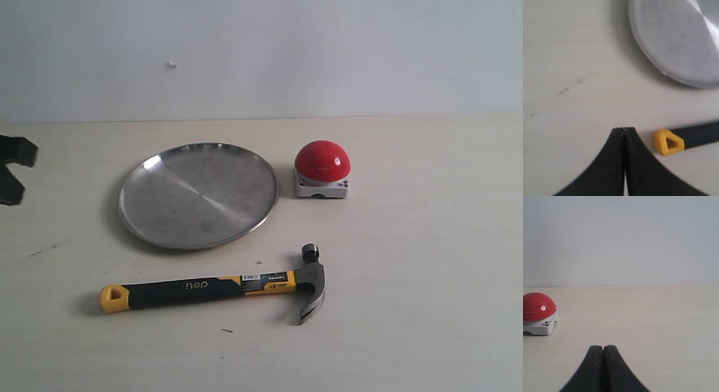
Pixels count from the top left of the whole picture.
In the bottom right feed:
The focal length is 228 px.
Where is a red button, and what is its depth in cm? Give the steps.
Pixel: (533, 307)
Edges: (533, 334), (535, 292)
Size in pixels = sqrt((535 - 533)^2 + (334 - 292)^2) = 42 px
Actual size: about 8.9 cm
Depth = focal length * actual size / size in pixels = 228 * 8.9 / 42 = 48.3 cm
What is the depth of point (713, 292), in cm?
62.5
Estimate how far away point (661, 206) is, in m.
0.572
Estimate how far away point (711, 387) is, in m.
0.347
